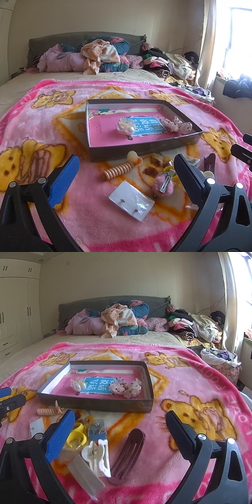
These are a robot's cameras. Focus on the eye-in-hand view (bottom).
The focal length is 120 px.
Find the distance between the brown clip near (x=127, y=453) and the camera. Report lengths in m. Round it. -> About 0.17 metres from the camera.
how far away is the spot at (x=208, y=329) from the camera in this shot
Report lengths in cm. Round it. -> 125 centimetres.
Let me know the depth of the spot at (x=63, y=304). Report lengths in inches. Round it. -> Its depth is about 74 inches.
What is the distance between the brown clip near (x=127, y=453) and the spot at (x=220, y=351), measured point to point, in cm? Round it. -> Roughly 158 centimetres.
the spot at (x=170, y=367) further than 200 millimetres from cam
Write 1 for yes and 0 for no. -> 1
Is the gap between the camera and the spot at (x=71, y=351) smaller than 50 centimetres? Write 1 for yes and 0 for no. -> 0
